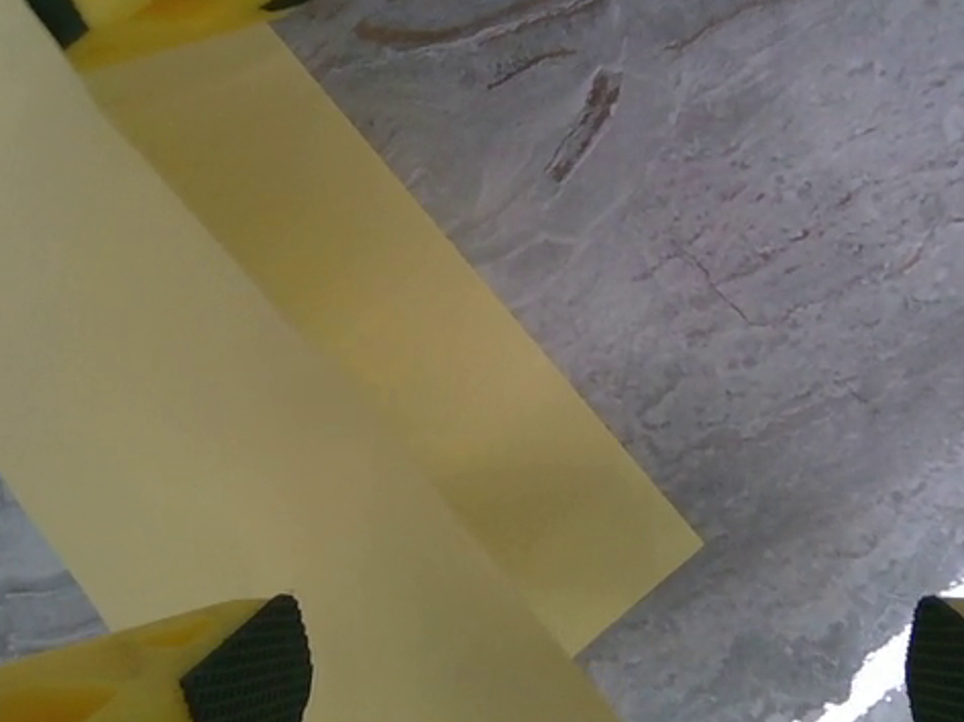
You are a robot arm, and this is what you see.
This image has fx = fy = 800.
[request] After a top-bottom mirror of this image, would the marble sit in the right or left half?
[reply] right
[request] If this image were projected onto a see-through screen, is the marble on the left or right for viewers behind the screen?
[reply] left
